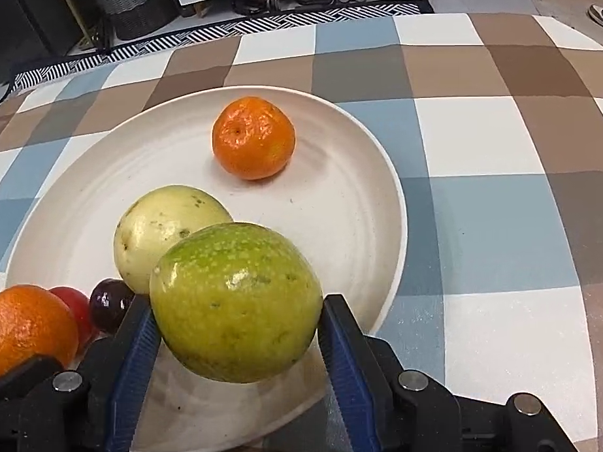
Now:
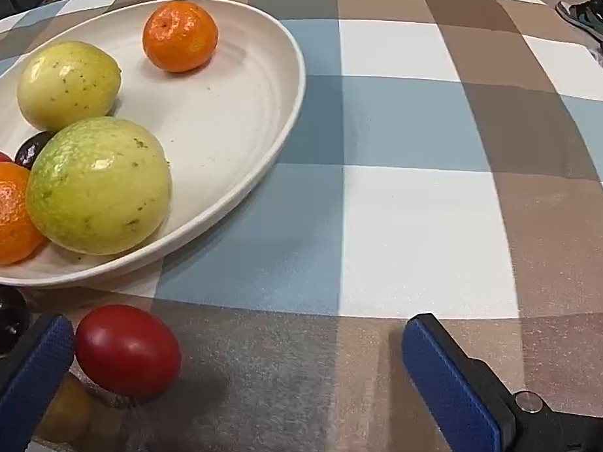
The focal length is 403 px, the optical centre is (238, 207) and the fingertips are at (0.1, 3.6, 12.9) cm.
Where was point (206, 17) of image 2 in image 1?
[282, 119]
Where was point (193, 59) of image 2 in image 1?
[271, 167]
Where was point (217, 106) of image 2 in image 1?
[304, 225]
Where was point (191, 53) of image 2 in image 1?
[269, 162]
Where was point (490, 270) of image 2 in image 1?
[577, 396]
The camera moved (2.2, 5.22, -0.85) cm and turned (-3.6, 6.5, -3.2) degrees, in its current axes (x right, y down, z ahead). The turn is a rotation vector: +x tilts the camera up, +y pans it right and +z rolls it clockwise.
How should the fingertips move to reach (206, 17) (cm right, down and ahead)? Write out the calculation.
In image 1: (282, 119)
Lens distortion: too large to triangulate
Depth by eye ≈ 22.0 cm
Right of the camera ≈ -1.9 cm
Down from the camera ≈ -11.4 cm
Offset = (right, down, depth) - fingertips = (-1.9, -11.4, 22.0) - (0.1, 3.6, 12.9) = (-2.0, -15.0, 9.1) cm
Between the fingers? no
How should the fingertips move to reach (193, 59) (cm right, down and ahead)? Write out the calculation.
In image 1: (271, 167)
Lens distortion: too large to triangulate
Depth by eye ≈ 22.4 cm
Right of the camera ≈ -2.7 cm
Down from the camera ≈ -8.7 cm
Offset = (right, down, depth) - fingertips = (-2.7, -8.7, 22.4) - (0.1, 3.6, 12.9) = (-2.8, -12.3, 9.5) cm
Between the fingers? no
